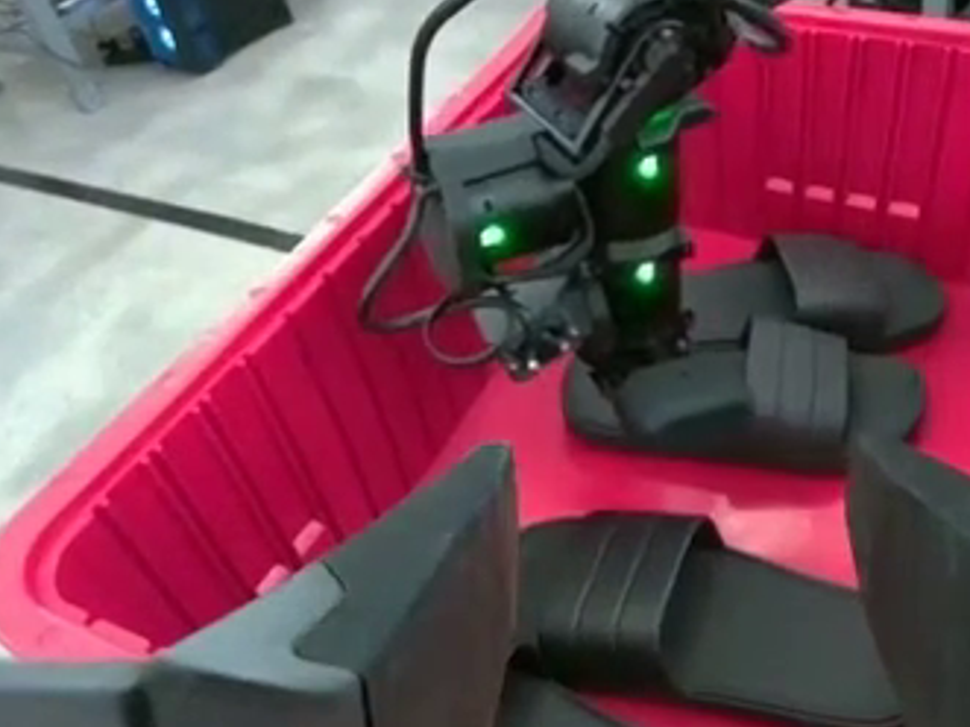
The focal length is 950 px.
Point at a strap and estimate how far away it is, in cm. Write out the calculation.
Position in the image: (602, 605)
Edge pixels: (621, 514), (621, 687)
Size in pixels = 687 - 514 = 173 px
True size: about 9.7 cm
Depth = focal length * true size / size in pixels = 950 * 9.7 / 173 = 53.3 cm
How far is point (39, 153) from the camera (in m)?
3.12
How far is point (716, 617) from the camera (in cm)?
51.2
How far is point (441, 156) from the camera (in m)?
0.44
